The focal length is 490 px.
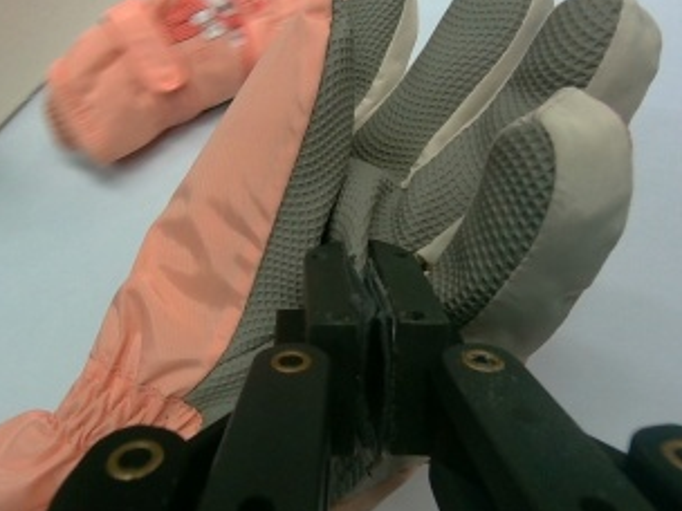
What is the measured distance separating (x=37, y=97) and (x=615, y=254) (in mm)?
369

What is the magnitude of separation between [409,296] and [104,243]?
223 mm

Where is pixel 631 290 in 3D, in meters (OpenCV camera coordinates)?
(0.110, 0.013, 0.191)

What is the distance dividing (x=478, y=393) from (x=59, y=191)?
0.294m

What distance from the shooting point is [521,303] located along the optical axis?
8.5cm

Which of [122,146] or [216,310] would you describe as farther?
[122,146]

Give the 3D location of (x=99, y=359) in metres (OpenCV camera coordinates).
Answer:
(-0.082, 0.035, 0.160)

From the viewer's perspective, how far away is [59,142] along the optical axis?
282 mm

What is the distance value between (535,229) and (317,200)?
0.181 ft

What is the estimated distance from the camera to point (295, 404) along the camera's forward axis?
6.2 cm

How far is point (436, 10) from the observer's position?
0.952ft

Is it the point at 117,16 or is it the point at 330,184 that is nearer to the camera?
the point at 330,184

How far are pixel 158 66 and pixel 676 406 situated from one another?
0.273 metres

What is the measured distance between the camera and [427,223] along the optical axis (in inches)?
4.55

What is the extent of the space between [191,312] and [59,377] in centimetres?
11.9

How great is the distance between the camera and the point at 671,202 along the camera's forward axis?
209 mm

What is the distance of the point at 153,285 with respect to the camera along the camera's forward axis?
162mm

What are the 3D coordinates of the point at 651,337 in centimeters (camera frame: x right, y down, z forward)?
(11.1, 2.9, 18.1)

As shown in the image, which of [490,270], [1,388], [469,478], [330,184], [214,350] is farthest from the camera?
[1,388]

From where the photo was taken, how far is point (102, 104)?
10.03 inches

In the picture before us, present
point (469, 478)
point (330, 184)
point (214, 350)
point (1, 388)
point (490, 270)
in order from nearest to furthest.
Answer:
point (469, 478), point (490, 270), point (330, 184), point (214, 350), point (1, 388)

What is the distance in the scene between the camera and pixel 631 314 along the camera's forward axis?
18.6cm
